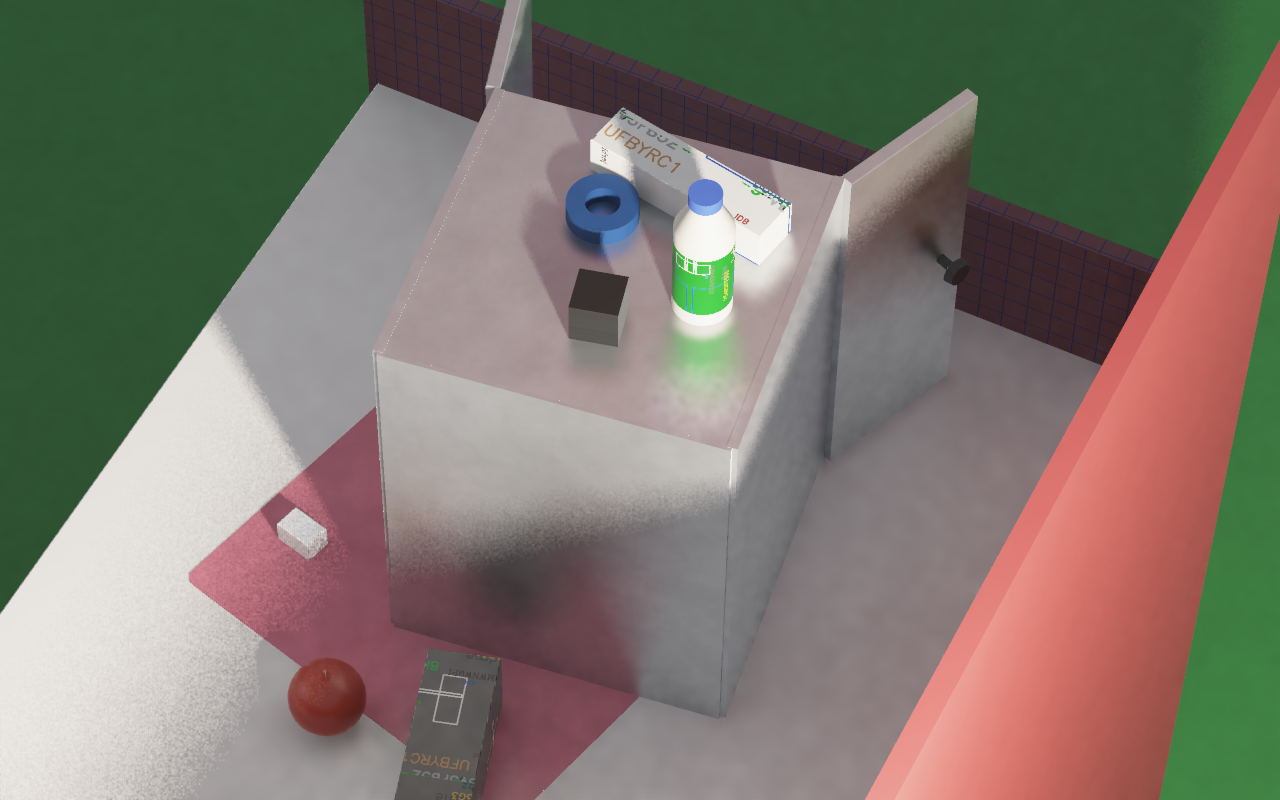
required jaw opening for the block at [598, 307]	0.05 m
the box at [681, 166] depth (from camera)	3.75 m
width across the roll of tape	0.07 m
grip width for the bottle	0.05 m
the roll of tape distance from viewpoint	3.77 m
